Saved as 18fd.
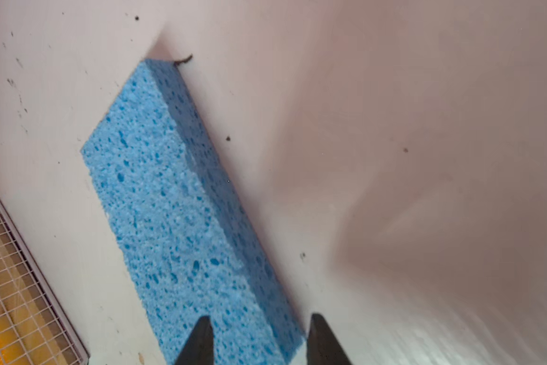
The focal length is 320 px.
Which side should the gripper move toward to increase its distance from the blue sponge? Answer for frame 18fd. Right
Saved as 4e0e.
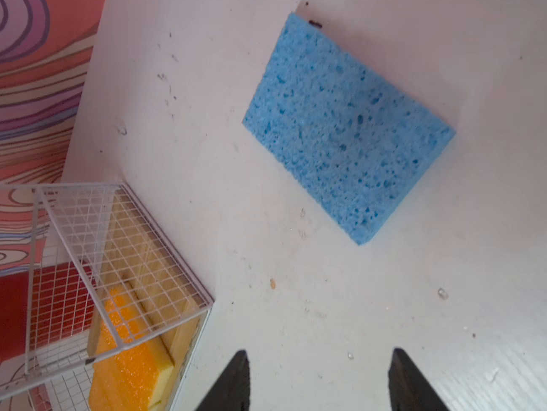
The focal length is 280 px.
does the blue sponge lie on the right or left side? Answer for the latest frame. Right
